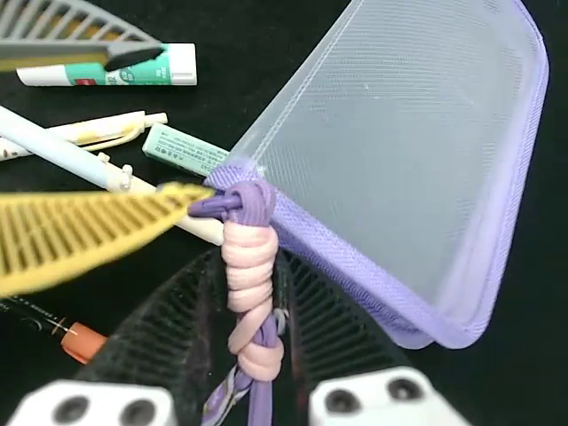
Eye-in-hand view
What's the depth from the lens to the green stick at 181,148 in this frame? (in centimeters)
20.0 centimeters.
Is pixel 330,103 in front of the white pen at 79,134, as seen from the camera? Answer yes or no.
No.
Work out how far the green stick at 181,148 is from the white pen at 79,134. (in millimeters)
50 millimeters.
